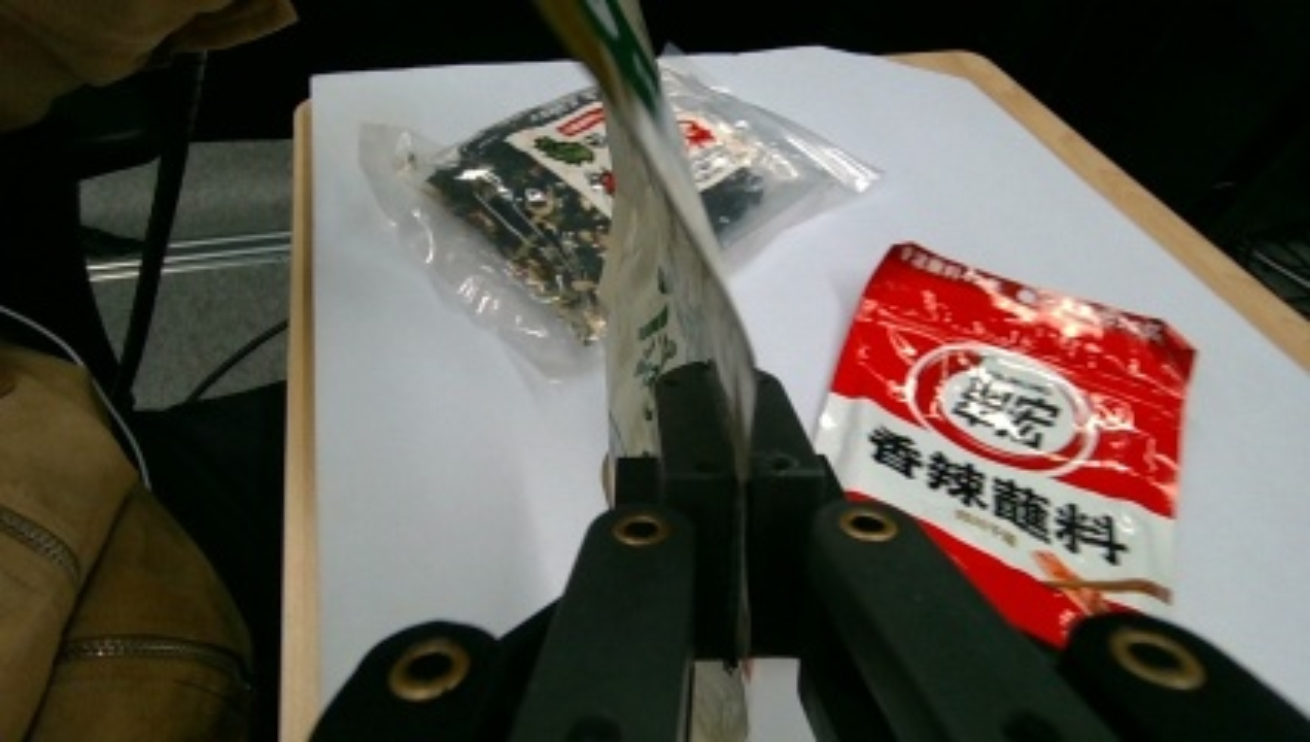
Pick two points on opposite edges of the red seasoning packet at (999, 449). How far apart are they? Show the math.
Physical size ≈ 15.5 cm
Opposite edges: (828, 396), (1173, 503)
Size in pixels = √((1173 − 828)² + (503 − 396)²) = 361 px
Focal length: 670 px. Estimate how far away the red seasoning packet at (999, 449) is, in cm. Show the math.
Distance from the camera = focal length × physical size ÷ size in pixels = 670 × 15.5 ÷ 361 = 28.8 cm
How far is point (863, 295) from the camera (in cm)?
35.2
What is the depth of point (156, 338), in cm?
110.6
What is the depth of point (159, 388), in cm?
105.0
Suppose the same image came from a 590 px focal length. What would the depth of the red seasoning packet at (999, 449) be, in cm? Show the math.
Distance from the camera = focal length × physical size ÷ size in pixels = 590 × 15.5 ÷ 361 = 25.3 cm
